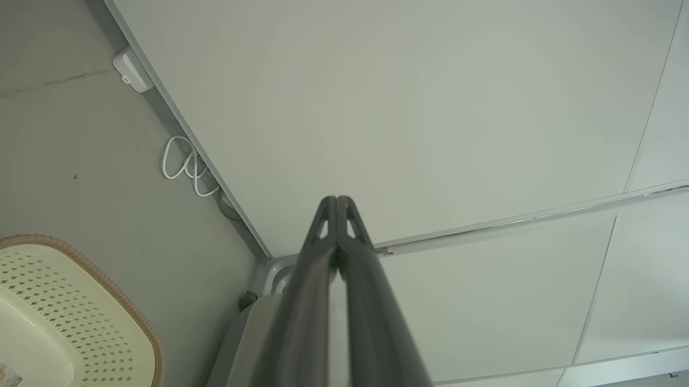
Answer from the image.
how far away is the surface at column 228, row 42 from the surface at column 185, row 331
In m, please. Reply in plain English.
The 3D distance between the surface at column 185, row 331 and the surface at column 228, row 42 comes to 0.705 metres.

how far away is the surface at column 459, row 350 from the surface at column 541, row 354
In m, please. Reply in plain English.
The 3D distance between the surface at column 541, row 354 and the surface at column 459, row 350 comes to 0.449 metres.

how far away is the surface at column 371, row 214 from the surface at column 290, row 195
In m, please. Reply in plain English.
The 3D distance between the surface at column 290, row 195 and the surface at column 371, row 214 comes to 0.266 metres.

